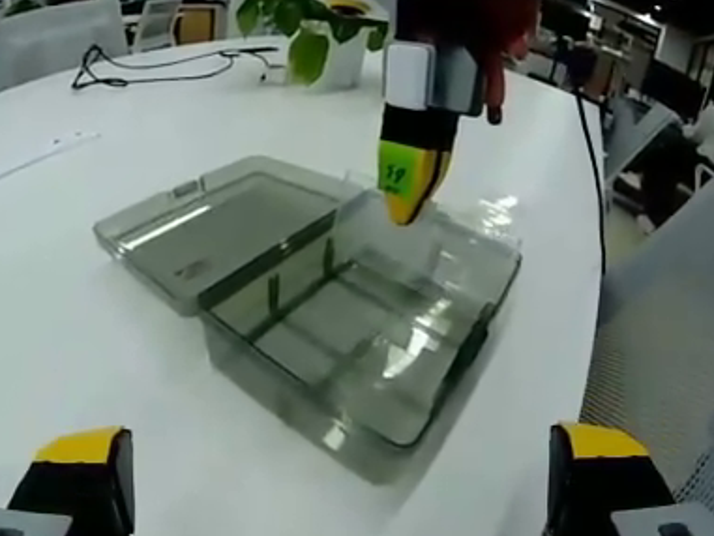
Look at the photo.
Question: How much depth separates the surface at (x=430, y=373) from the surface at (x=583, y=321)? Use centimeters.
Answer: 5.8 cm

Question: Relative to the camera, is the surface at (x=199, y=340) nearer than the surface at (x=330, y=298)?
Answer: Yes

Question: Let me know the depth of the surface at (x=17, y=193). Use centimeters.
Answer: 28.4 cm

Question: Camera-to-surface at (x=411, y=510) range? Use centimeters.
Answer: 15.1 cm

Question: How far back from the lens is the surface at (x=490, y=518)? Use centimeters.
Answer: 15.0 cm

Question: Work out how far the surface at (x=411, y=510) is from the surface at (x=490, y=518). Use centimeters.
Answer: 3.9 cm

